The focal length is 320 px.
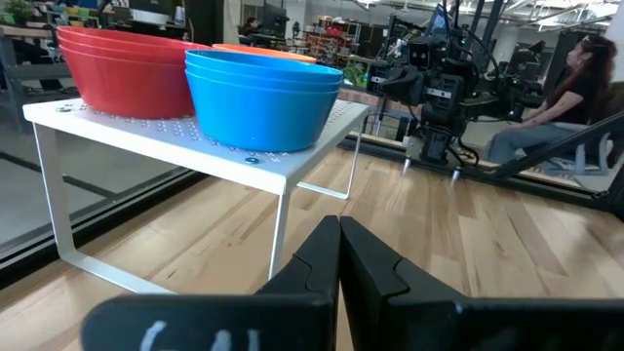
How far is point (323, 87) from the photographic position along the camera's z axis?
0.715 ft

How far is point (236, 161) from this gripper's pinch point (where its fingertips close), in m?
0.13

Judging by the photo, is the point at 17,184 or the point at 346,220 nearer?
the point at 346,220

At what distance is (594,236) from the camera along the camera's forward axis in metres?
0.53

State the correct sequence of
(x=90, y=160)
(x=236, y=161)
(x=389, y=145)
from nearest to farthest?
(x=236, y=161), (x=389, y=145), (x=90, y=160)

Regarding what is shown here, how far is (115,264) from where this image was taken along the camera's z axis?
0.33 m

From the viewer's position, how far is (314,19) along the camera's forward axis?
3.59 m

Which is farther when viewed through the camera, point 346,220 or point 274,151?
point 274,151

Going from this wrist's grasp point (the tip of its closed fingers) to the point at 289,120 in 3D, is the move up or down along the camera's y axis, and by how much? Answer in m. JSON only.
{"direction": "up", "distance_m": 0.060}

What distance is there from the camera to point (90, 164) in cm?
209.3

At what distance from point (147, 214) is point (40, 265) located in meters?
0.12

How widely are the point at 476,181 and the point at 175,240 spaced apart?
60.7cm

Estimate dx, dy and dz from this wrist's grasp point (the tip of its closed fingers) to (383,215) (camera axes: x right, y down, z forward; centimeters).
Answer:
(9.8, 3.9, 38.7)

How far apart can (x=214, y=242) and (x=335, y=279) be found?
0.35 meters

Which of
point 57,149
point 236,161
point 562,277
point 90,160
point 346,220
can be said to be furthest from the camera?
point 90,160

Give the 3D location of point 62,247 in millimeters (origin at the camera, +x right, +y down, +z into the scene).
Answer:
(-264, 72, 328)

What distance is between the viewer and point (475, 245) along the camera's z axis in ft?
1.48

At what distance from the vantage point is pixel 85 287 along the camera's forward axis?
30.4cm

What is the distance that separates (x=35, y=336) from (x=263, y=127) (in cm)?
25.5

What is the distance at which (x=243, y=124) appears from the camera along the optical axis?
0.22 meters

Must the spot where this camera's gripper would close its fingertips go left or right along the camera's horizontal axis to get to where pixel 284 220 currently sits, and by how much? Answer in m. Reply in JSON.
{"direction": "left", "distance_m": 0.032}

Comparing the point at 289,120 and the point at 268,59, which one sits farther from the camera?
the point at 268,59

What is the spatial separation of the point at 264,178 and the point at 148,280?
0.677 feet

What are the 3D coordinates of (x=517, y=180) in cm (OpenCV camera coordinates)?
(44.7, 0.5, 69.0)

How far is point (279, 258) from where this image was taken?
0.817 ft

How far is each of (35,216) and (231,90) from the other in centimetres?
195.8

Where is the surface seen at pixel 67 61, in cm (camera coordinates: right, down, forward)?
(-19.3, -9.1, 24.4)
